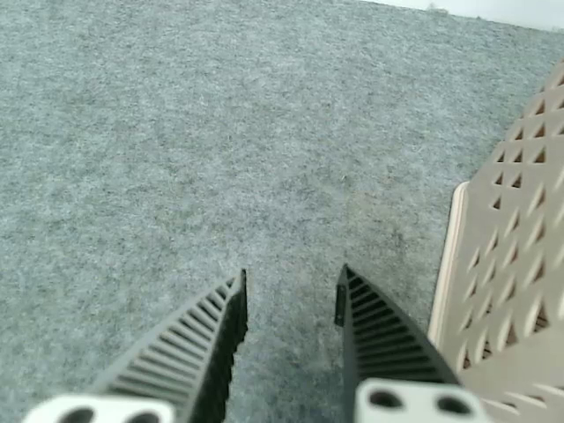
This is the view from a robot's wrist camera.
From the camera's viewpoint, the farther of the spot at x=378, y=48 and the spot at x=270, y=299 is the spot at x=378, y=48.
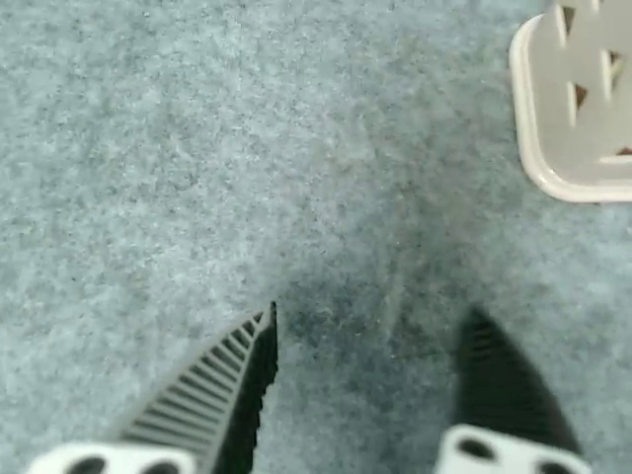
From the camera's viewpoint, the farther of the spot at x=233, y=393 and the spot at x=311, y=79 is the spot at x=311, y=79.
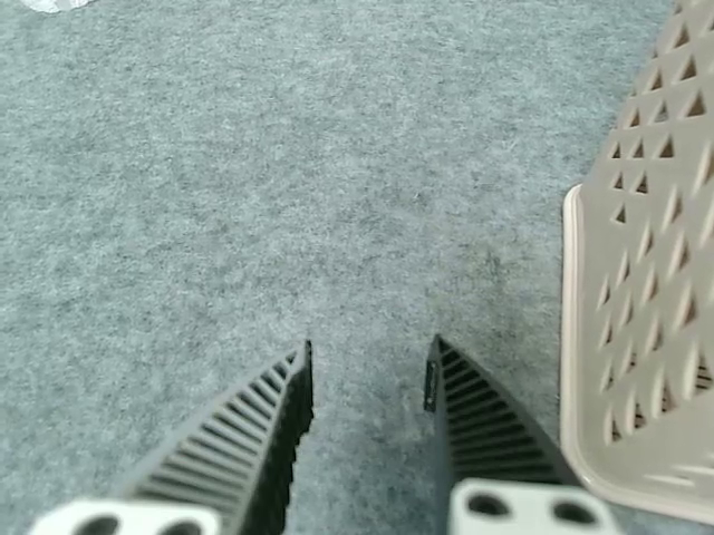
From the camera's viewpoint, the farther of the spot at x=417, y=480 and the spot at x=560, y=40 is the spot at x=560, y=40.
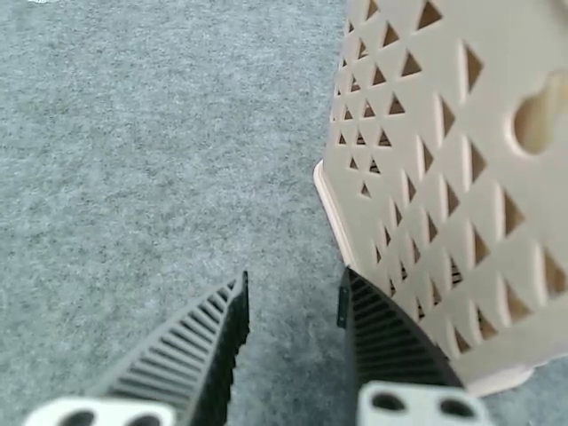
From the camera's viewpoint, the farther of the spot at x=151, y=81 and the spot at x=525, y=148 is the spot at x=151, y=81.
